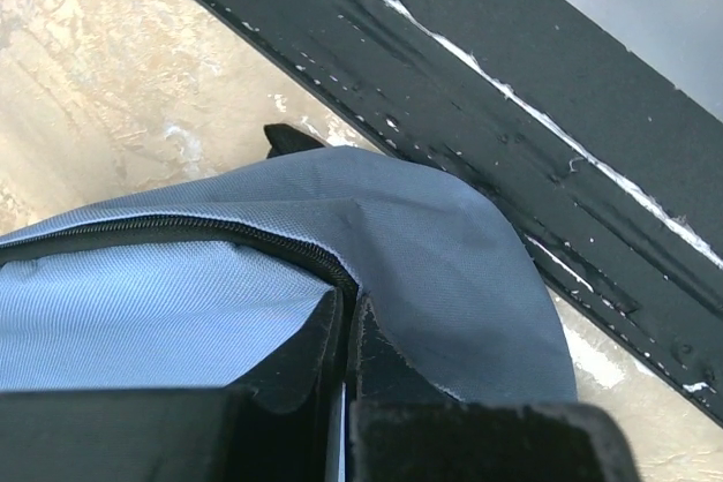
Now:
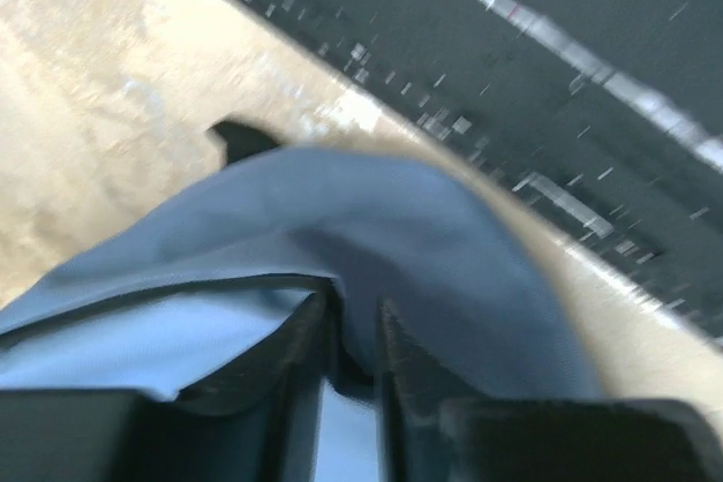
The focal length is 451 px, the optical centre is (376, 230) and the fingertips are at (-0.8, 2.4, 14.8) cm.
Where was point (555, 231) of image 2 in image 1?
[550, 285]
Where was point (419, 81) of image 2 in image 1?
[442, 150]
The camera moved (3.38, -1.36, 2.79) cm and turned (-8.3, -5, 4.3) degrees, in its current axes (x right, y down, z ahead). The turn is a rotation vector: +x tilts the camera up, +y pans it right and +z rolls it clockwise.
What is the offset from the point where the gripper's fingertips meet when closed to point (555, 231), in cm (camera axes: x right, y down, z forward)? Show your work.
Same point in image 1: (550, 285)
Lens distortion: small
With the camera's turn undone = (550, 285) rotated by (8.3, 5, -4.3) degrees = (597, 205)
Disparity in x = 597 − 555 = 42 px
Pixels from centre = 597 − 376 = 221 px
Depth = (focal length × move right − pixels from centre × move ahead) ÷ disparity = (451 × 3.38 − 221 × 2.79) ÷ 42 = (1524.38 − 616.59) ÷ 42 = 907.79 ÷ 42 = 21.6 cm
Right of the camera = (x − centre x) × depth ÷ focal length = (555 − 376) × 21.6 ÷ 451 = 8.6 cm
Down from the camera = (y − centre y) × depth ÷ focal length = (231 − 230) × 21.6 ÷ 451 = 0.0 cm
From the fingertips = (right, down, depth) − fingertips = (8.6, 0.0, 21.6) − (-0.8, 2.4, 14.8) = (9.4, -2.4, 6.8) cm
Between the fingers? no
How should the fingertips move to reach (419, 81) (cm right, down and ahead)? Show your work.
Same point in image 1: (442, 150)
Lens distortion: small
With the camera's turn undone = (442, 150) rotated by (8.3, 5, -4.3) degrees = (477, 72)
Disparity in x = 477 − 419 = 58 px
Pixels from centre = 477 − 376 = 101 px
Depth = (focal length × move right − pixels from centre × move ahead) ÷ disparity = (451 × 3.38 − 101 × 2.79) ÷ 58 = (1524.38 − 281.79) ÷ 58 = 1242.59 ÷ 58 = 21.4 cm
Right of the camera = (x − centre x) × depth ÷ focal length = (419 − 376) × 21.4 ÷ 451 = 2.0 cm
Down from the camera = (y − centre y) × depth ÷ focal length = (81 − 230) × 21.4 ÷ 451 = -7.1 cm
From the fingertips = (right, down, depth) − fingertips = (2.0, -7.1, 21.4) − (-0.8, 2.4, 14.8) = (2.8, -9.5, 6.6) cm
Between the fingers? no
